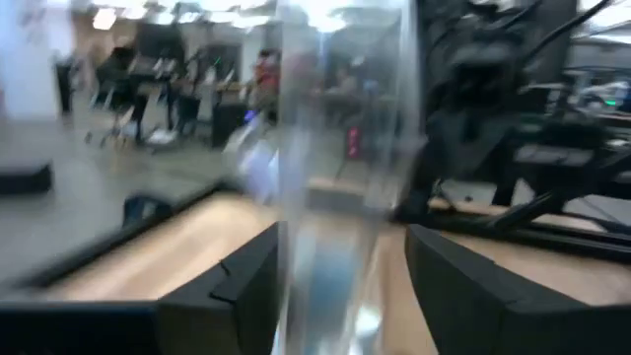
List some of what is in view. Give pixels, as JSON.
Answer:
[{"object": "clear wrapped brush", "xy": [340, 148]}]

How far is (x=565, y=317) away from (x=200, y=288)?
0.201 ft

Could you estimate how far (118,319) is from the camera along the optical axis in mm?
35

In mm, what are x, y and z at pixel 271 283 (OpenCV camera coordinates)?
(-12, 27, 83)

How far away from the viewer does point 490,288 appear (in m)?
0.063

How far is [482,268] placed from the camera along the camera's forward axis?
72mm

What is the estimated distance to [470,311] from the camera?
6.9cm

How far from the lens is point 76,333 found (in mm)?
35

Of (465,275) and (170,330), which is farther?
(465,275)

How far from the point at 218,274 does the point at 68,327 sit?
0.112ft

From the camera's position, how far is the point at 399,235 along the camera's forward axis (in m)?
0.524

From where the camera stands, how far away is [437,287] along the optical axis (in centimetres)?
8.3

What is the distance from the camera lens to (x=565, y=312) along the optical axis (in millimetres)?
46

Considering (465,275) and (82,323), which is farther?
(465,275)

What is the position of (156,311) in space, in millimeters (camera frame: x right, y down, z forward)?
(-18, 14, 35)

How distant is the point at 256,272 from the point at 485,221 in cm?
55.9

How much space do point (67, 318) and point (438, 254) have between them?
2.97 inches

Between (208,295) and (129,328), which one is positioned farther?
(208,295)
